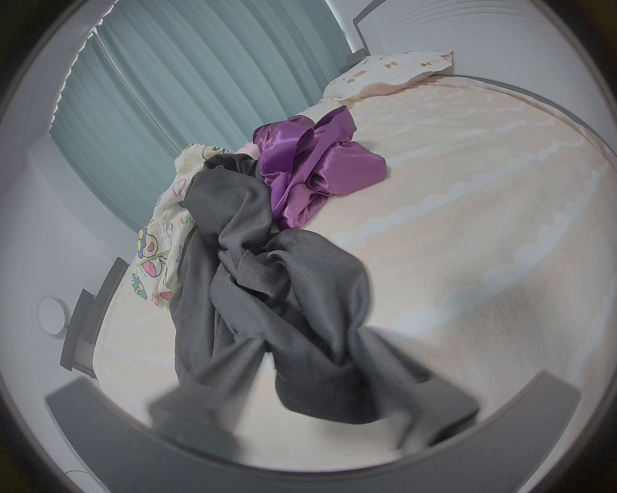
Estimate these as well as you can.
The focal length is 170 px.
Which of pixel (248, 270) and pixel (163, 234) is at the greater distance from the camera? pixel (163, 234)
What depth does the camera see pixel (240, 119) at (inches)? 44.5 in
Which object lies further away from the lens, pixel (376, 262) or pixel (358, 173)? pixel (358, 173)
